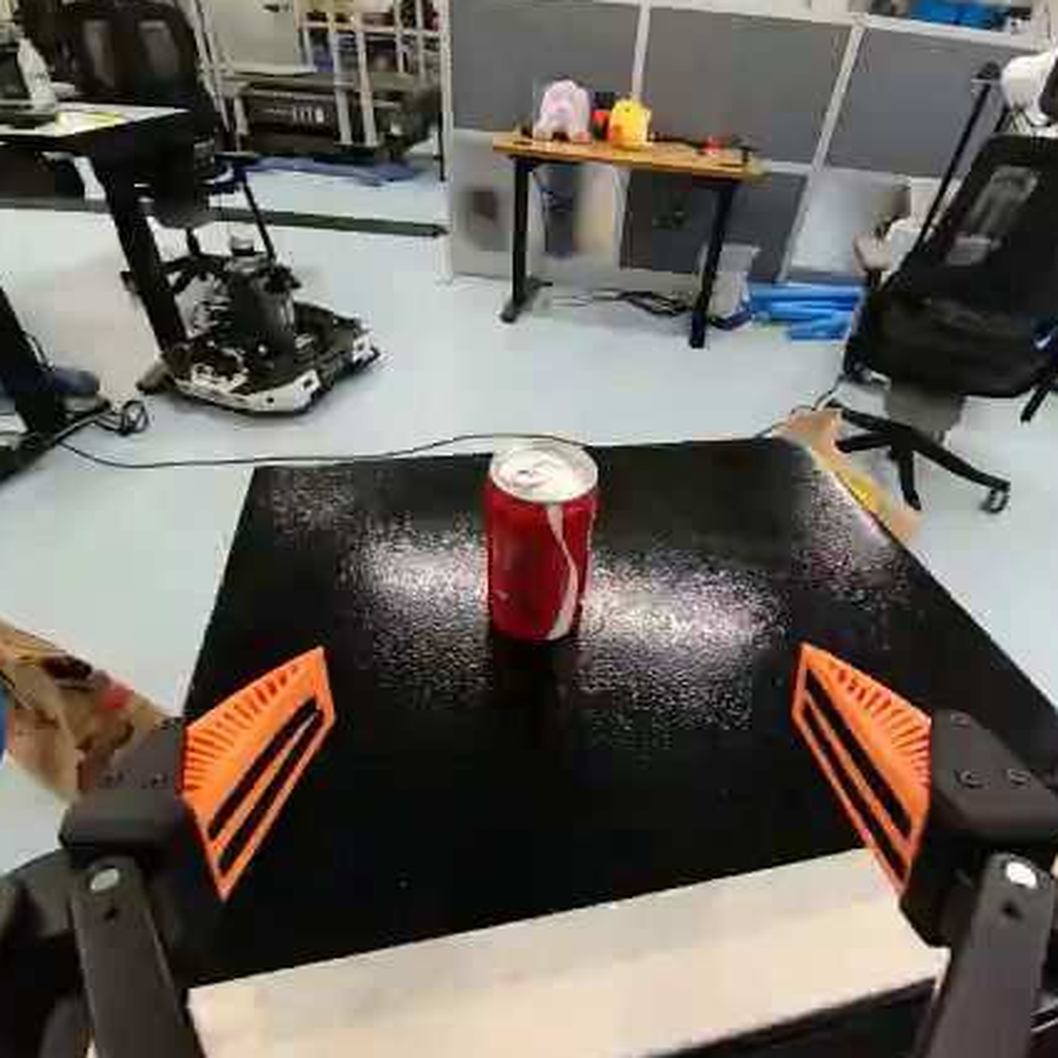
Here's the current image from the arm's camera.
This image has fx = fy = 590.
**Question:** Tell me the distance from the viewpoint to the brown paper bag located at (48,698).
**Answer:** 89.1 cm or so.

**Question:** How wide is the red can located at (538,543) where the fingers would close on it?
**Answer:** I'd put it at 5.6 cm.

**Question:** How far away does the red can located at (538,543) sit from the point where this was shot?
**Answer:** I'd say 29.6 cm.

